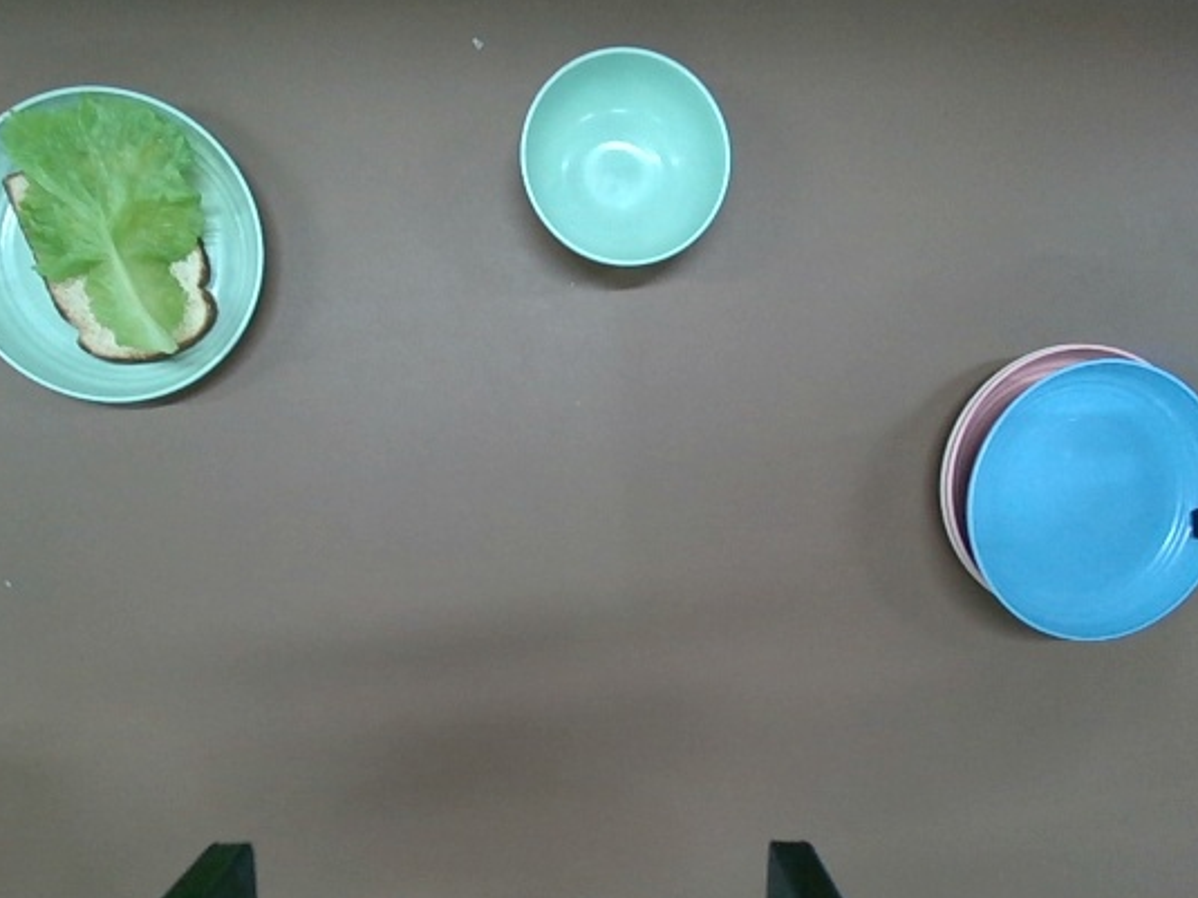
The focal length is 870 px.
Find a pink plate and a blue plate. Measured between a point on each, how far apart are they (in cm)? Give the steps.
Pink plate: pixel (963, 446), depth ≈ 62.4 cm
Blue plate: pixel (1093, 498), depth ≈ 64.4 cm
Difference across the image ≈ 11.3 cm
Depth difference = 64.4 − 62.4 = 2.0 cm
Total distance = √(difference across the image² + depth difference²) = √(11.3² + 2.0²) = 11.5 cm
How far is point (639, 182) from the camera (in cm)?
59.1
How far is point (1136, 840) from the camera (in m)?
0.69
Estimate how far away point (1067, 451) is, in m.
0.64
